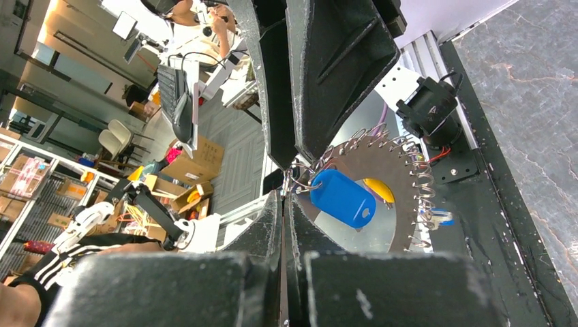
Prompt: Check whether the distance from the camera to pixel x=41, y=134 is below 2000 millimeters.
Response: no

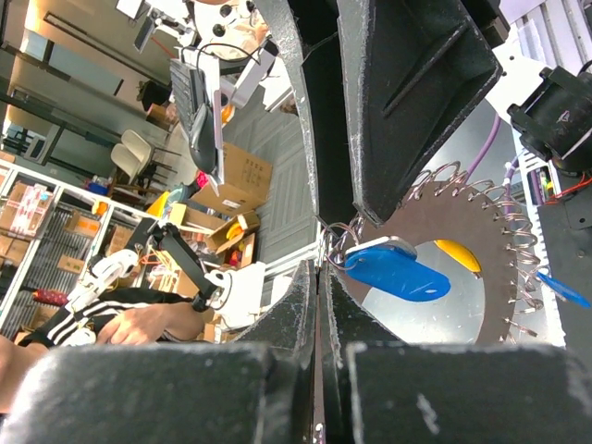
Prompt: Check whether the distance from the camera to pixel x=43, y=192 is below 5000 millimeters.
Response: yes

